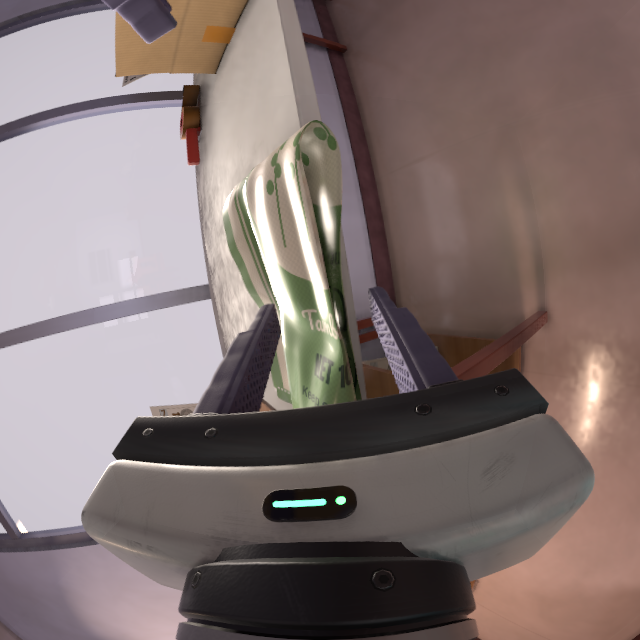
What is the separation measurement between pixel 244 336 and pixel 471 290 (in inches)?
37.74

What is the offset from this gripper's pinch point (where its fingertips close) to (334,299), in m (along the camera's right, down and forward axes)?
(0.010, -0.011, 0.042)

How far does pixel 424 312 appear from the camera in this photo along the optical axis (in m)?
1.127

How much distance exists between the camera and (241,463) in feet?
0.207

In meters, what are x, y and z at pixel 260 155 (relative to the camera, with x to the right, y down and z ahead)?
(-0.080, -0.222, 0.338)

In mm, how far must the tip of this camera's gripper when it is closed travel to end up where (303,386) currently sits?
102

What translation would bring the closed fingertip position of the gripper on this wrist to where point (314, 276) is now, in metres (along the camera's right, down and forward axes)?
(-0.007, -0.027, 0.013)

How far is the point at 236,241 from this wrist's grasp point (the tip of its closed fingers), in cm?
18.3

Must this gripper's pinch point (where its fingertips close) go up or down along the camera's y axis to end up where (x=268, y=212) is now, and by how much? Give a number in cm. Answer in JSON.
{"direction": "up", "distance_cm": 8.8}

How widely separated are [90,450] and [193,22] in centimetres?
156.3

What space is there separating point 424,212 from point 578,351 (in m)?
0.744

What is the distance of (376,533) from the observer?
4.1cm

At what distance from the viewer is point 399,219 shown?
1127mm

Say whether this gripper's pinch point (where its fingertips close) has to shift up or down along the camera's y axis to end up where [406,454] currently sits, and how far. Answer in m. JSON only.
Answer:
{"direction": "down", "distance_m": 0.036}

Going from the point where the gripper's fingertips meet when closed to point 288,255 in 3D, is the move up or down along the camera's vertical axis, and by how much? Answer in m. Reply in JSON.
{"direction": "up", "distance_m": 0.049}

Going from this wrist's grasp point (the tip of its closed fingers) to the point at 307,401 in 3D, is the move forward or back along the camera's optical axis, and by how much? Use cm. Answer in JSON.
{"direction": "forward", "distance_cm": 6.3}

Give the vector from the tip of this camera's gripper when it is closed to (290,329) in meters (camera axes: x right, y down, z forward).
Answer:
(-0.033, 0.017, 0.087)

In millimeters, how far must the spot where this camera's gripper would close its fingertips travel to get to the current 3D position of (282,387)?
219

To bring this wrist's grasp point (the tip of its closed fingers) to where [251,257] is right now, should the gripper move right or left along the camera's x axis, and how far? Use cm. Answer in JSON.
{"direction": "left", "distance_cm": 8.4}

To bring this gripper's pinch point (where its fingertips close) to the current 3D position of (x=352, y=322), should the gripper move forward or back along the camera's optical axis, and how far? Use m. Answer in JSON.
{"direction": "forward", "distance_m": 0.072}
